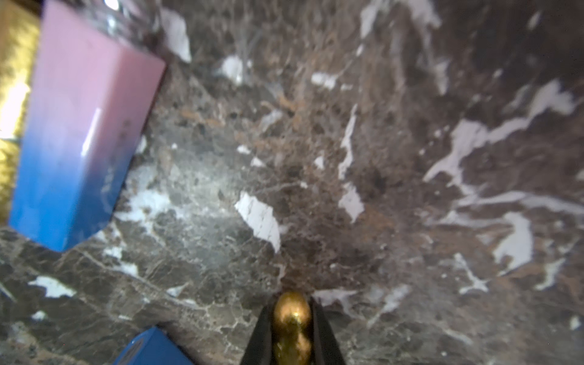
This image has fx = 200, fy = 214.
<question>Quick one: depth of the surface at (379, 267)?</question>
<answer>9.1 centimetres</answer>
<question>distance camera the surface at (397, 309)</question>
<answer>9.7 centimetres</answer>
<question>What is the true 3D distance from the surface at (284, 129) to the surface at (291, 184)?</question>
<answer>2.0 centimetres</answer>
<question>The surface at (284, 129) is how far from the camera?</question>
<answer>7.5 centimetres</answer>
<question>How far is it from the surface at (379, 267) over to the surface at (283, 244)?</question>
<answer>4.4 centimetres</answer>
